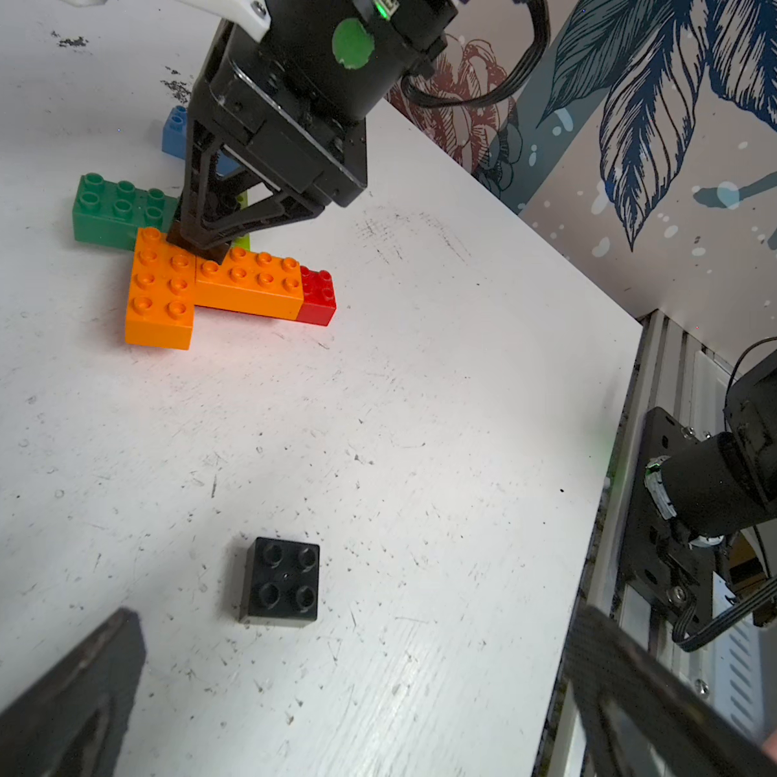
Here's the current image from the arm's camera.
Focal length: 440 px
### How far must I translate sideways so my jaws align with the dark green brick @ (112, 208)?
135 millimetres left

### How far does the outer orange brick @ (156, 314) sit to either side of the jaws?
101 millimetres left

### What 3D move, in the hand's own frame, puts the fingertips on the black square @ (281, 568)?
33 millimetres left, 73 millimetres down, 79 millimetres forward

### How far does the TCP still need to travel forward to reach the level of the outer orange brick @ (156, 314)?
approximately 151 millimetres

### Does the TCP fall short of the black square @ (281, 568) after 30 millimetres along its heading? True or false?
true

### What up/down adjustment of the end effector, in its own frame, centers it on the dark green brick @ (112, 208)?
58 millimetres up

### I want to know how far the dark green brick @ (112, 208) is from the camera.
approximately 244 millimetres

